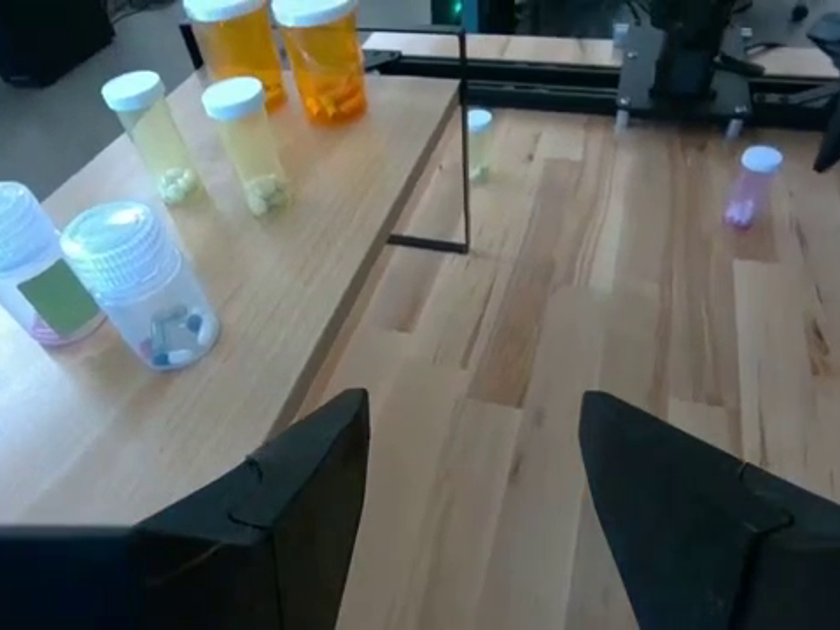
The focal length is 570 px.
Scanning the image left to right, which of the pink bottle at [763, 158] or the yellowish bottle at [233, 97] would the arm reach last?
(A) the pink bottle
(B) the yellowish bottle
A
If I tell someone standing where the camera is to look right of the yellowish bottle at [233, 97] to find the pink bottle at [763, 158], is that correct advice?
(A) no
(B) yes
B
